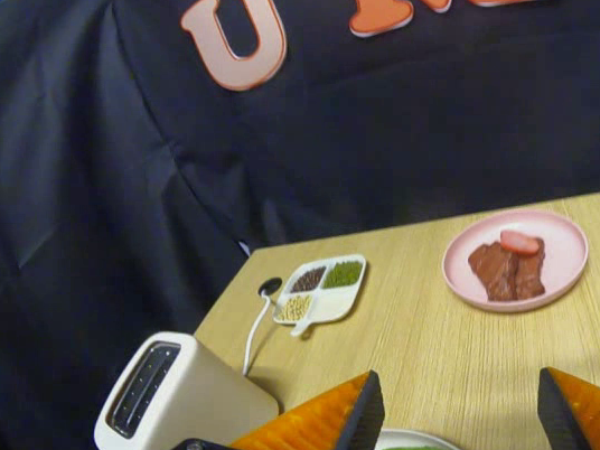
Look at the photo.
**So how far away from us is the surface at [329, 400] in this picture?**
~123 millimetres

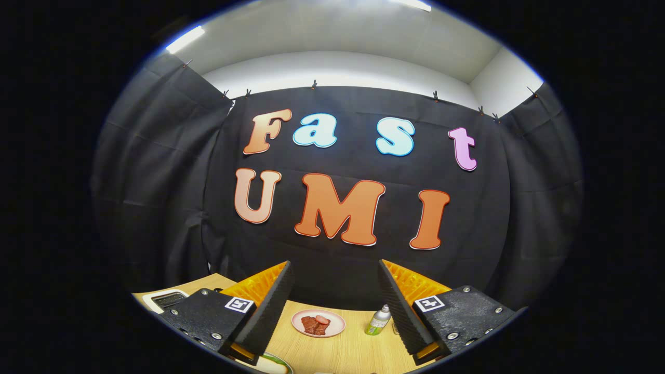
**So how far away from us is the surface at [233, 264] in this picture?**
~806 millimetres

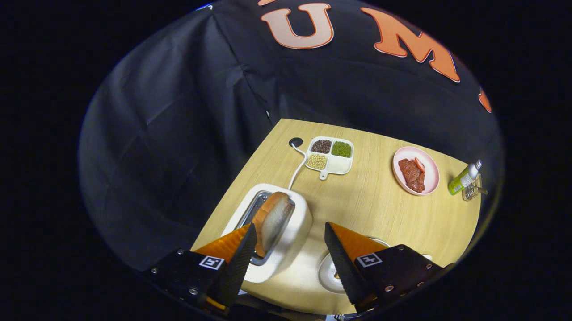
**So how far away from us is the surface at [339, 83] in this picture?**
~490 millimetres

